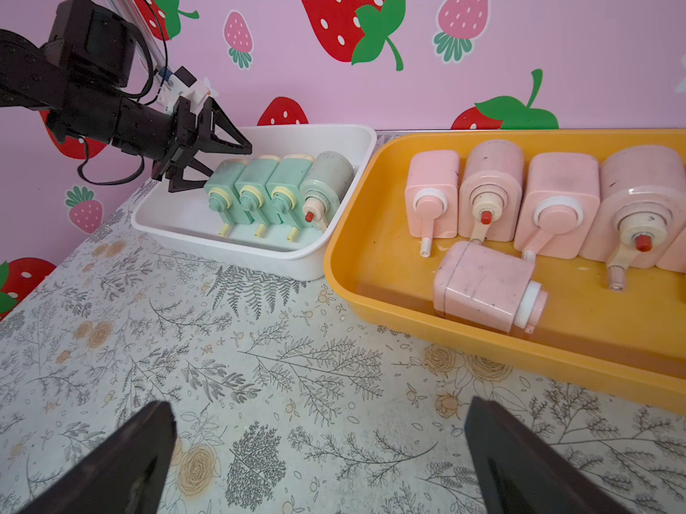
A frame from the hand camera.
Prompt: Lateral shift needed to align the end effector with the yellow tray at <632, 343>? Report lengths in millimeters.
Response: 259 millimeters to the right

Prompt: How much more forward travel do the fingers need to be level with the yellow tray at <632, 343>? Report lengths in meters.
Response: roughly 0.135 meters

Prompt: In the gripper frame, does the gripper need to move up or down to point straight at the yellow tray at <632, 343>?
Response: down

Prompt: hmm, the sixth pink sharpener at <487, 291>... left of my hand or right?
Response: right

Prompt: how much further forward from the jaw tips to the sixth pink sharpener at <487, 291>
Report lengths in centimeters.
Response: roughly 13.4 centimeters

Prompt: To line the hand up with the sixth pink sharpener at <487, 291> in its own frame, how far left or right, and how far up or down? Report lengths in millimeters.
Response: 127 millimeters to the right; 47 millimeters down

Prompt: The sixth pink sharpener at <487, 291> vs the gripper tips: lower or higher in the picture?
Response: higher

